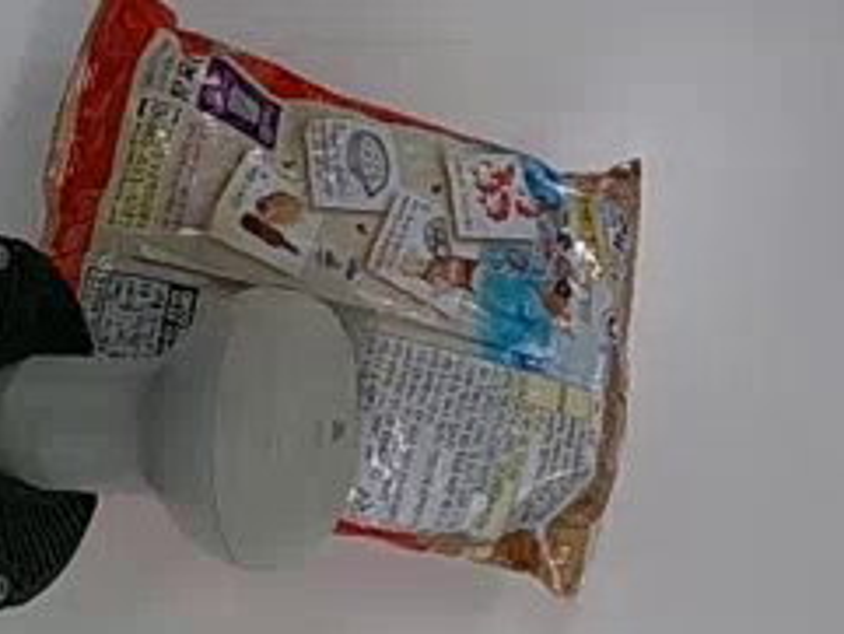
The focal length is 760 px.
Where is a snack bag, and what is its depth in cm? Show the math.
Pixel: (232, 180)
Edges: (49, 198), (623, 392)
Span in the image = sqrt((623 - 49)^2 + (392 - 198)^2) = 606 px
Physical span: about 20.6 cm
Depth = focal length * physical span / span in the image = 760 * 20.6 / 606 = 25.8 cm
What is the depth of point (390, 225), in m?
0.252
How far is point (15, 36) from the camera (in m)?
0.266
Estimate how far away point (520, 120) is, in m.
0.332
